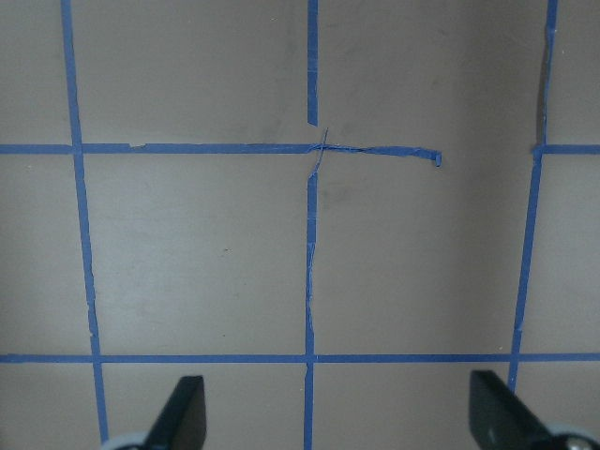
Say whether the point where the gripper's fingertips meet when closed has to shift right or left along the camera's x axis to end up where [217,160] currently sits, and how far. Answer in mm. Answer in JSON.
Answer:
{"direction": "left", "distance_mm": 100}

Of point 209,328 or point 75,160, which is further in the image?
point 209,328

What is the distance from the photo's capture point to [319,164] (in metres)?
0.460

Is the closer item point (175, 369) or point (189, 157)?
point (189, 157)

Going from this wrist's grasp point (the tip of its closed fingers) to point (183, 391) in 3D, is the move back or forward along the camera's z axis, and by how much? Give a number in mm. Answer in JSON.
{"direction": "back", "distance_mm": 28}

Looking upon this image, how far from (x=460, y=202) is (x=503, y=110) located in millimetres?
103

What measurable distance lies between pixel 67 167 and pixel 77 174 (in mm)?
12

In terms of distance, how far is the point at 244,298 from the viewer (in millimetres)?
490

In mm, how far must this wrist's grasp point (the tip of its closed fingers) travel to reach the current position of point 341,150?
328

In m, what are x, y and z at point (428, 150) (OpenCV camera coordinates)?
(0.133, -0.078, 0.458)

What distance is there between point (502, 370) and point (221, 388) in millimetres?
329

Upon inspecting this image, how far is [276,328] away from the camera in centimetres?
49.8

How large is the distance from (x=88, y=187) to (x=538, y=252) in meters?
0.493

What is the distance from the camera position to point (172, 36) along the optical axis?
0.432 metres

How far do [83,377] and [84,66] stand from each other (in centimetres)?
34.7

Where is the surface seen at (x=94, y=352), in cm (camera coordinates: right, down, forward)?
(-23.9, 14.7, 50.2)

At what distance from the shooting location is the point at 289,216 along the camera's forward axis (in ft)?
1.545

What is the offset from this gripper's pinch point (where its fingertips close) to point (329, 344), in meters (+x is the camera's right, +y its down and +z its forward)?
(0.020, 0.080, 0.342)

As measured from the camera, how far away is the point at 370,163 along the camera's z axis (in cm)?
46.0

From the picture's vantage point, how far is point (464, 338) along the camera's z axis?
50.2cm

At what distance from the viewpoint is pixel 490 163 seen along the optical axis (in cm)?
46.1

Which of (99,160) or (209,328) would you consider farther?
(209,328)

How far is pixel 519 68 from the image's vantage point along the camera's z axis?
44.2cm

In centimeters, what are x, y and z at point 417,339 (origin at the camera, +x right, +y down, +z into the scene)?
(13.3, 13.2, 50.2)

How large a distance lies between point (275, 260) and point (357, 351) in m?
0.144
